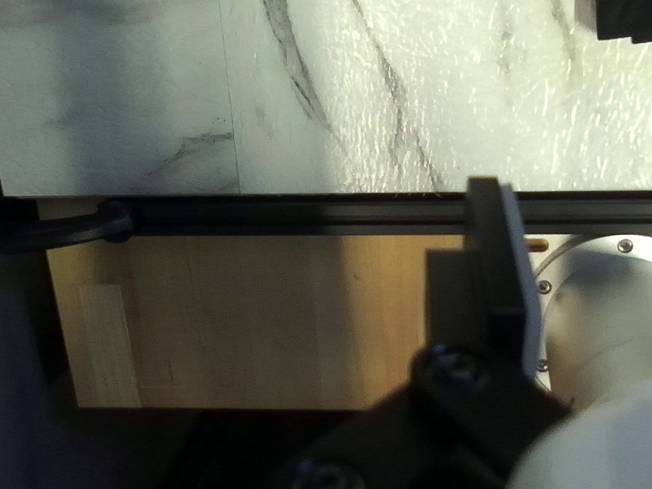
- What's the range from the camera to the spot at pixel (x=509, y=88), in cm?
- Roughly 47.5 cm
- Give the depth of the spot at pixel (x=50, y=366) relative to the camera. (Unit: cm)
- Roughly 64.9 cm
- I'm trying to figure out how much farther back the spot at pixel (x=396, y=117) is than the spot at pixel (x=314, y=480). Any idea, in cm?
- Roughly 40.0 cm
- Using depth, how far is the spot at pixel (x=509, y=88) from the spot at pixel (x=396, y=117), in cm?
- Roughly 6.9 cm
